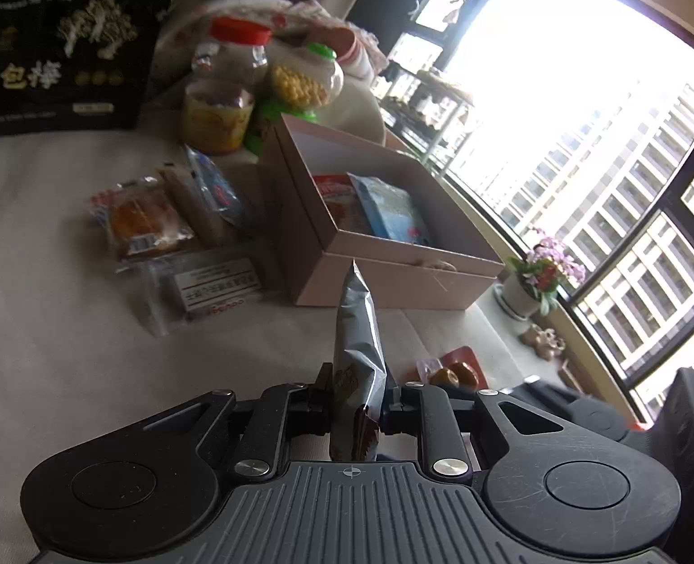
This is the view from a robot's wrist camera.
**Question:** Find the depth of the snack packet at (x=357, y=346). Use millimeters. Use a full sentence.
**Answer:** The camera depth at the snack packet at (x=357, y=346) is 104 mm.

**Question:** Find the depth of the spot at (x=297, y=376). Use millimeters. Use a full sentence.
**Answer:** The camera depth at the spot at (x=297, y=376) is 201 mm.

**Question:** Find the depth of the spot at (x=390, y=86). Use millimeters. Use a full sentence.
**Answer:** The camera depth at the spot at (x=390, y=86) is 2430 mm.

